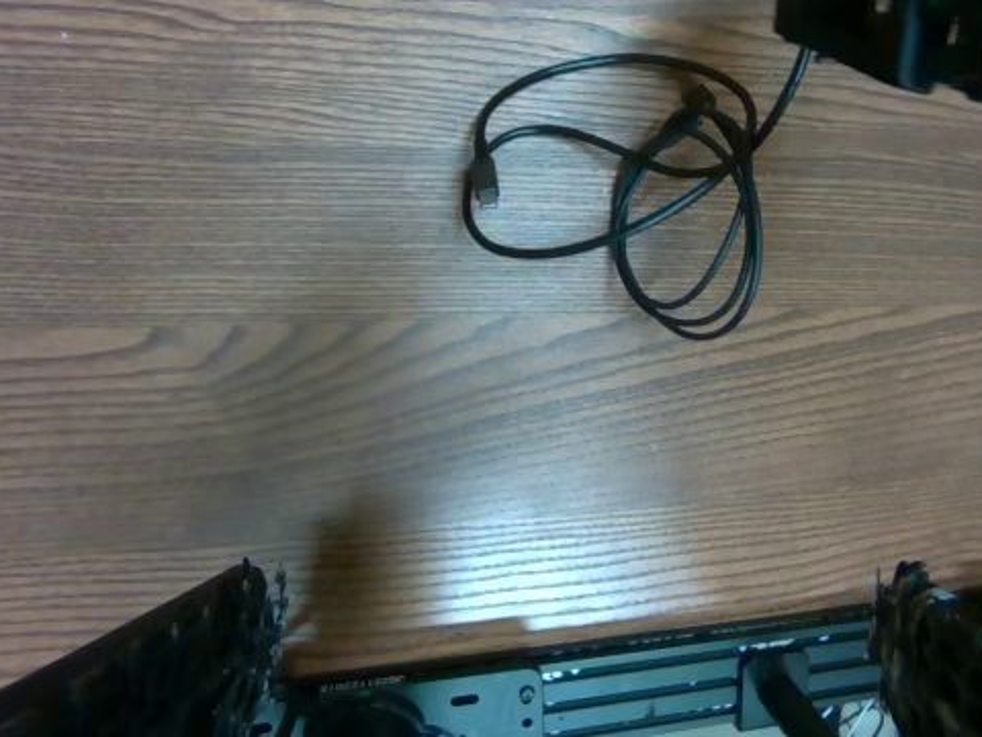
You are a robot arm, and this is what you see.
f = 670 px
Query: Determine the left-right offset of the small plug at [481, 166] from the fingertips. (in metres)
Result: Close to 0.06 metres to the left.
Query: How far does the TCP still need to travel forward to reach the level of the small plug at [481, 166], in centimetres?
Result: Approx. 29 centimetres.
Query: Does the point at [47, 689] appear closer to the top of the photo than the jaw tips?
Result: No.
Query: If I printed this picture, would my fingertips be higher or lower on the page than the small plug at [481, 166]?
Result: The fingertips are lower in the picture.
